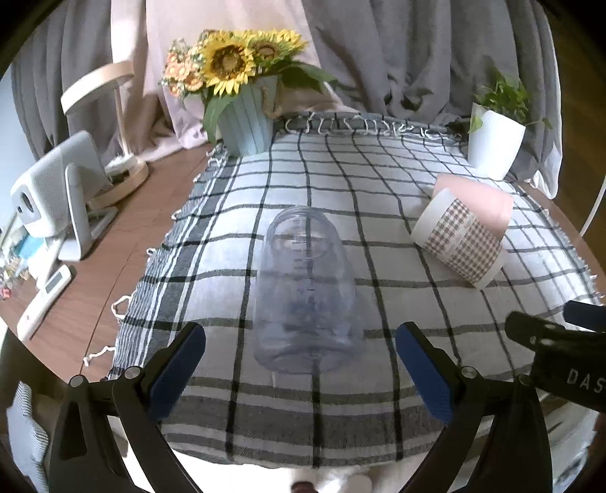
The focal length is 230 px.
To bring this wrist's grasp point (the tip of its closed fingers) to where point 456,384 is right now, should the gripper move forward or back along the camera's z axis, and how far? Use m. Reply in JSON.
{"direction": "back", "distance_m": 0.074}

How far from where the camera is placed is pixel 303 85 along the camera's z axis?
0.431 meters

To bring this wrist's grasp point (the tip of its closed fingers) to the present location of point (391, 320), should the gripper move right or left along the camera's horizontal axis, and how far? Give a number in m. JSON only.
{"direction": "right", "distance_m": 0.076}

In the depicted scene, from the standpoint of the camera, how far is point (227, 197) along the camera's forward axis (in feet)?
1.038

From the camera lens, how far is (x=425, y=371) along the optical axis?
73mm

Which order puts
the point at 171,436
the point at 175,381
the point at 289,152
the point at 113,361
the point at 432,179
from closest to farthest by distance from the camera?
the point at 175,381
the point at 171,436
the point at 113,361
the point at 432,179
the point at 289,152

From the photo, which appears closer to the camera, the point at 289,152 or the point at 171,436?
the point at 171,436

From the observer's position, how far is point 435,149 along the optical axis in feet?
1.503

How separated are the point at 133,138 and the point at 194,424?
0.692 metres

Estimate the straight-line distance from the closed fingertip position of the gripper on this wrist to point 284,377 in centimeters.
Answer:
5.7

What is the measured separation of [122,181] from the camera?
36.9cm

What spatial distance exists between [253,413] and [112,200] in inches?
19.03

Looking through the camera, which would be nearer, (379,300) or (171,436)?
(171,436)

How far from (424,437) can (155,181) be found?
580 mm

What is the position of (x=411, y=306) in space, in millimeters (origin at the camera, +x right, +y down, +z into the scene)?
(97, 43, 186)

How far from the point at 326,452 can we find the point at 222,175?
1.324 feet

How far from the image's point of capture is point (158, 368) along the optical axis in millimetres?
66

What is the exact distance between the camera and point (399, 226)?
260 mm

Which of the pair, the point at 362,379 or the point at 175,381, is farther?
the point at 362,379

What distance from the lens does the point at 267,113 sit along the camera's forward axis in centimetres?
37.5

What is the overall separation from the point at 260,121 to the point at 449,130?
19.46 inches

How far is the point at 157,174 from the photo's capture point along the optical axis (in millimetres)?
440

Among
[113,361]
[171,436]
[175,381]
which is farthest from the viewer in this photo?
[113,361]

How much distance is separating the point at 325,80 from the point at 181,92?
29.4 cm

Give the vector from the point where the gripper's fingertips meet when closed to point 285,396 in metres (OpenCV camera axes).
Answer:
(-0.010, 0.062, 0.011)

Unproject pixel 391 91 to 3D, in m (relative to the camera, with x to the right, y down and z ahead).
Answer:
(0.222, -0.406, 0.431)

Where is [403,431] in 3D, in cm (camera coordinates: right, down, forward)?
(7.1, 11.9, 11.5)
